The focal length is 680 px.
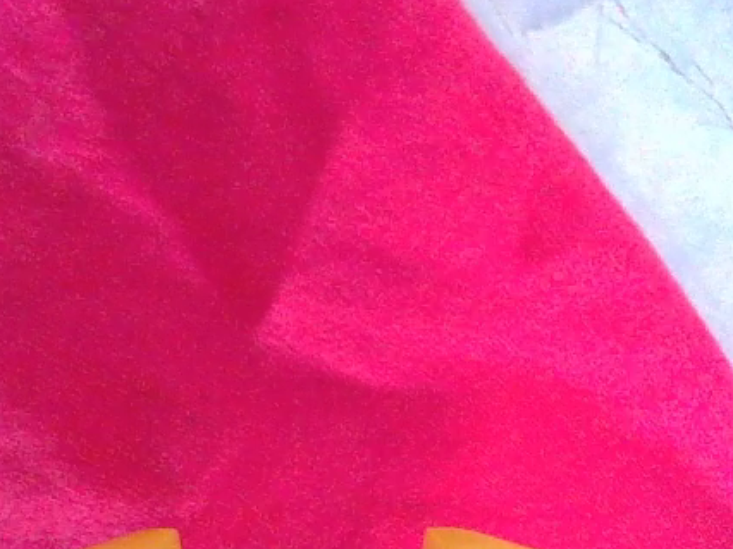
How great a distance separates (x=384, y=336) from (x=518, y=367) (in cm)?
2.5

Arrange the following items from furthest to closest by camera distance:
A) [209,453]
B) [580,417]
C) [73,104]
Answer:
[580,417]
[209,453]
[73,104]

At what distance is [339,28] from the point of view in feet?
0.29

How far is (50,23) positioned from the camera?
0.08 m

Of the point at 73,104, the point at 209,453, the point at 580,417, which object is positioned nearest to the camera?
the point at 73,104

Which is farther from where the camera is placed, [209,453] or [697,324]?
[697,324]

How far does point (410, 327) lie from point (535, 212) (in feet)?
0.08

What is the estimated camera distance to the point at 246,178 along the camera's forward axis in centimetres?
9.1

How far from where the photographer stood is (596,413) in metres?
0.12

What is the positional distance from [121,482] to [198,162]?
5.1cm

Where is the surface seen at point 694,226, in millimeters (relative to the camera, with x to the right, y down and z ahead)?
(55, -8, 120)

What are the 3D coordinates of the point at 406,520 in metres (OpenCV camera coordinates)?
(0.007, 0.043, 0.117)

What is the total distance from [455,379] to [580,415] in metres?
0.03

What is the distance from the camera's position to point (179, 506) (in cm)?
10.4

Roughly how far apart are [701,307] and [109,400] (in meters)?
0.10

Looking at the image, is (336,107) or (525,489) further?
(525,489)

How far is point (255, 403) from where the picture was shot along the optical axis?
103 mm

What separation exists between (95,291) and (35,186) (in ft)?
0.05

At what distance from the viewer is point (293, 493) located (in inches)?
4.30

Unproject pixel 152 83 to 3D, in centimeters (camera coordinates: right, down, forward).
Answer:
(-2.7, -2.4, 8.4)

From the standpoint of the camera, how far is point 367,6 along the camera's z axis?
0.290ft

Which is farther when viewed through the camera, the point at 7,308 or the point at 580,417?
the point at 580,417

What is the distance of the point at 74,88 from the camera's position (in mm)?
81
